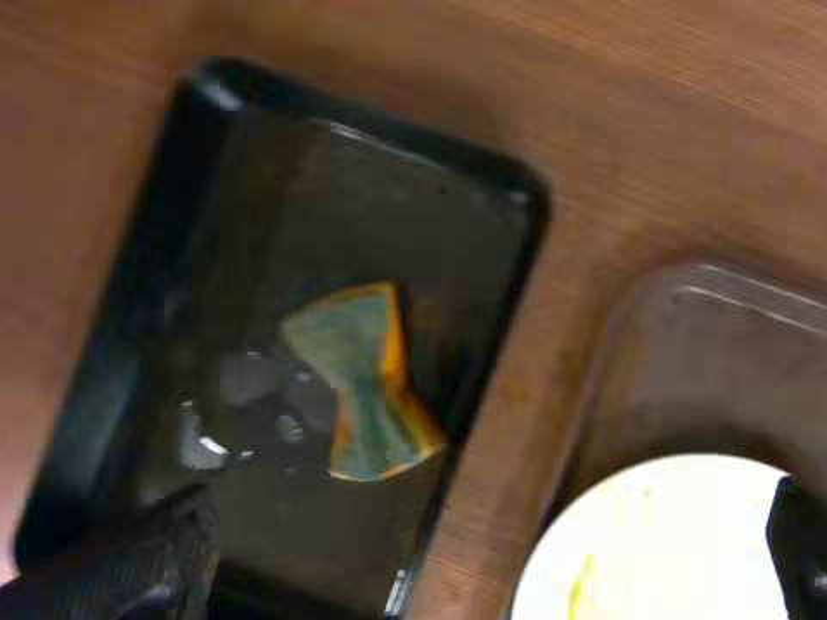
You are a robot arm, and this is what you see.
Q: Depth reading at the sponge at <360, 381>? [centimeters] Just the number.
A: 27.5
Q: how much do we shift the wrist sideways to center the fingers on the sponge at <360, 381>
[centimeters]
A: left: 6.7
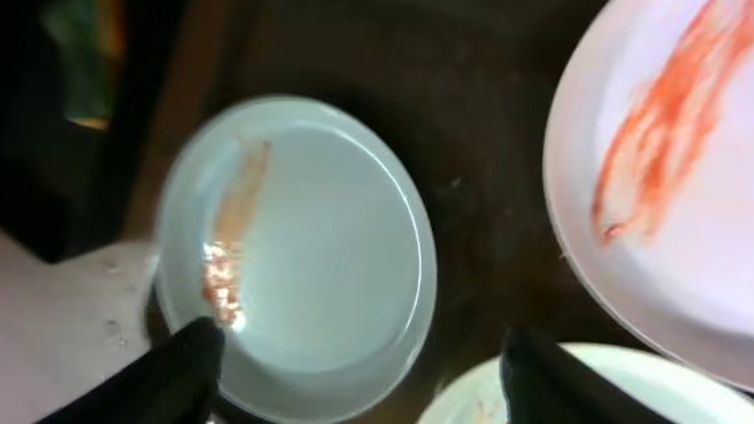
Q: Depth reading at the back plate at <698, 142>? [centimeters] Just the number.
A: 19.2
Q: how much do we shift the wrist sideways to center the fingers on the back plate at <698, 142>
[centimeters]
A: right: 15.1
